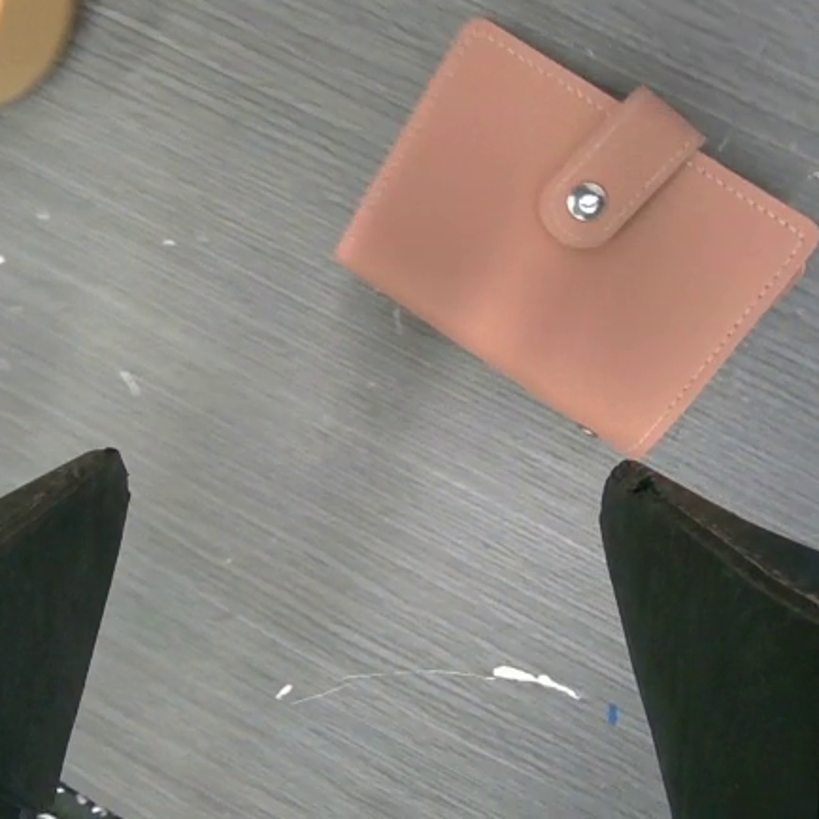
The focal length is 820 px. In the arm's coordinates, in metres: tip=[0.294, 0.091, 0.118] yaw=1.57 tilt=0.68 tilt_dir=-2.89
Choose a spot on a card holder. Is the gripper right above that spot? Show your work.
Card holder: pixel (553, 229)
Going straight down, the gripper lands at: (432, 361)
Error right in the image ≈ 0.034 m
Error up in the image ≈ 0.042 m
Image right, in the arm's axes = (cos(yaw), sin(yaw)) = (cos(1.57), sin(1.57)) = (0.001, 1.000)
Image up, in the arm's axes = (-sin(yaw), cos(yaw)) = (-1.000, 0.001)
Move = error right × image right + error up × image up = 0.034 × (0.001, 1.000) + 0.042 × (-1.000, 0.001) = (-0.042, 0.034) m
Goal = tip + move = (0.294, 0.091) + (-0.042, 0.034) = (0.252, 0.125) m
Length of the move = √((-0.042)² + 0.034²) = 0.054 m
Lined up (within 0.02 m)? 0.054 ≥ 0.02, so no
